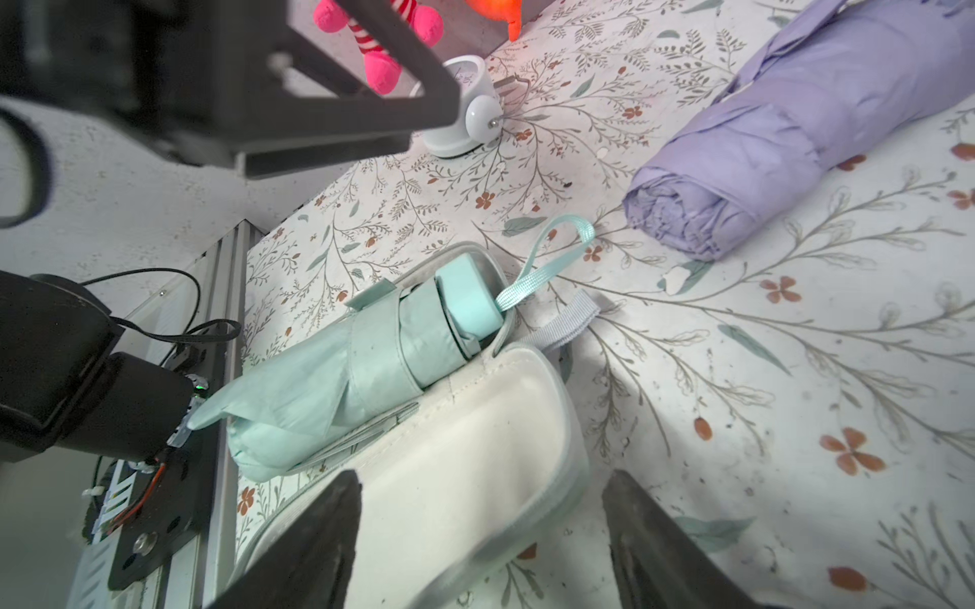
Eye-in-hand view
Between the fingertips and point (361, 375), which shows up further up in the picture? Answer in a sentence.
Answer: Point (361, 375) is further up in the picture.
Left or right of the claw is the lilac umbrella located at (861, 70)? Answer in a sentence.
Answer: Relative to my fingers, the lilac umbrella located at (861, 70) is on my right.
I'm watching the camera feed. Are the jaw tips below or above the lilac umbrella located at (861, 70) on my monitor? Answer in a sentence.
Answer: The jaw tips appear below the lilac umbrella located at (861, 70) in the photo.
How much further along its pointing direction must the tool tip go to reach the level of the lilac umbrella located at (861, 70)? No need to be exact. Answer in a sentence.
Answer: For the fingertips to be even with the lilac umbrella located at (861, 70), the arm must advance 10 cm.
